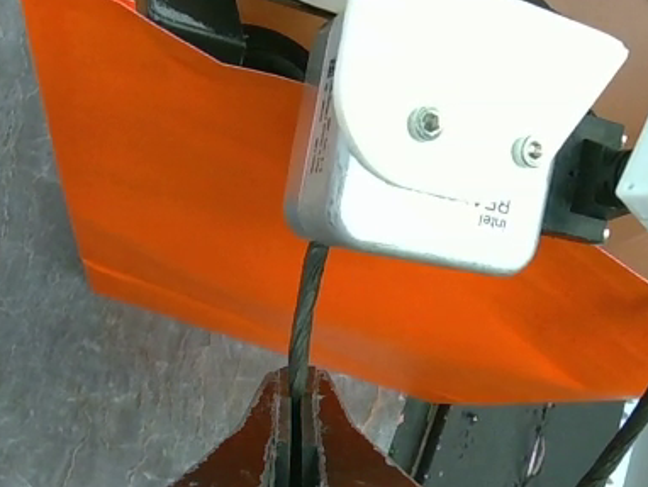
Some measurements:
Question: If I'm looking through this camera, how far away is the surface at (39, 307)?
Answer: 13.9 inches

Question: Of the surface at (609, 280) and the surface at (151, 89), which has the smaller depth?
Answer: The surface at (151, 89)

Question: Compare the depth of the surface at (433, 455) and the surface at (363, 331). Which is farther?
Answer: The surface at (433, 455)

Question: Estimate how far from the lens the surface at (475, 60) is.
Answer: 4.2 inches

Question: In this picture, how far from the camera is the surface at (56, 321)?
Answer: 13.9 inches

